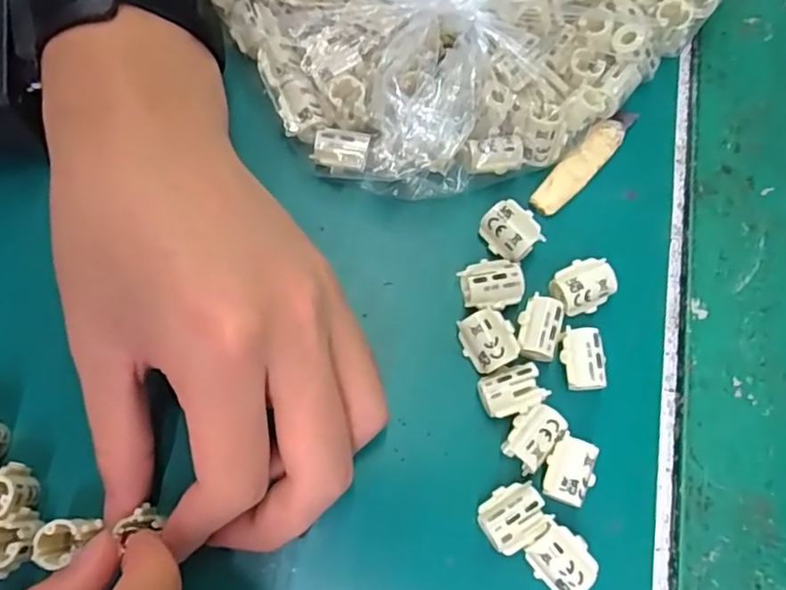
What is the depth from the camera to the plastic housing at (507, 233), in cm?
24.6
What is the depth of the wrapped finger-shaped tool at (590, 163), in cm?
26.1
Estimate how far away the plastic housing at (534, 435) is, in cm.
22.7
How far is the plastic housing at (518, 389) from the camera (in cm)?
23.2
